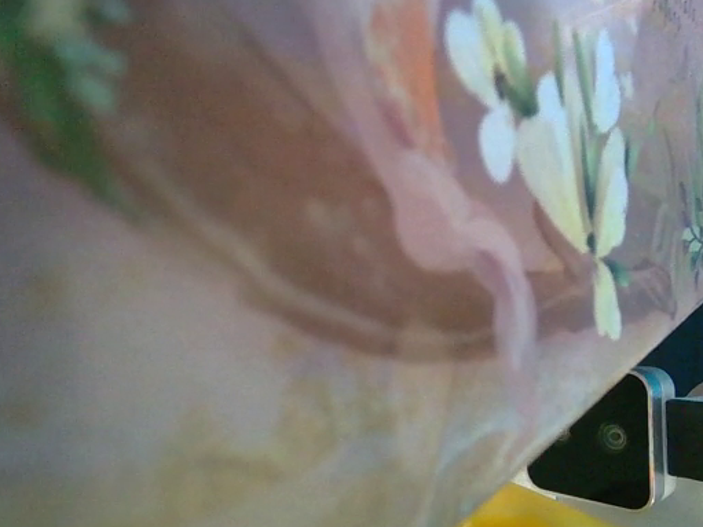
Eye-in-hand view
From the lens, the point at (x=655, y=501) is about 151 mm away.
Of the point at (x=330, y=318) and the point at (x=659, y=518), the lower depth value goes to the point at (x=330, y=318).
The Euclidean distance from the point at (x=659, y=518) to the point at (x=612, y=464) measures 21 mm.
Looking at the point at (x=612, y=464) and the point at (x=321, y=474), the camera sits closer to the point at (x=321, y=474).
